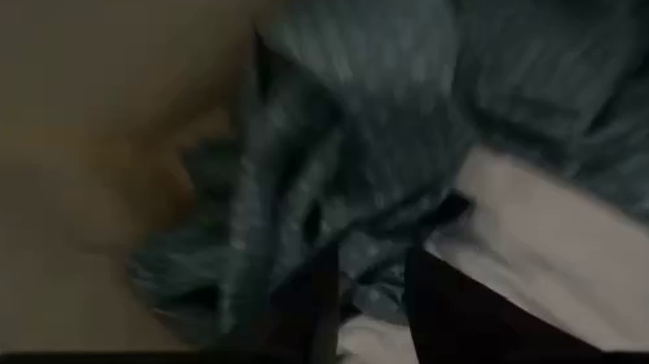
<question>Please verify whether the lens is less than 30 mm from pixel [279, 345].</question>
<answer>No</answer>
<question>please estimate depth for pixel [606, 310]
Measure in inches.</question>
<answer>Roughly 9.8 in.</answer>
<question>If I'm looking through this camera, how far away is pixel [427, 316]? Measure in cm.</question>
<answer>8.6 cm.</answer>
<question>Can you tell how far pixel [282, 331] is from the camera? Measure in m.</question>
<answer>Its depth is about 0.064 m.</answer>
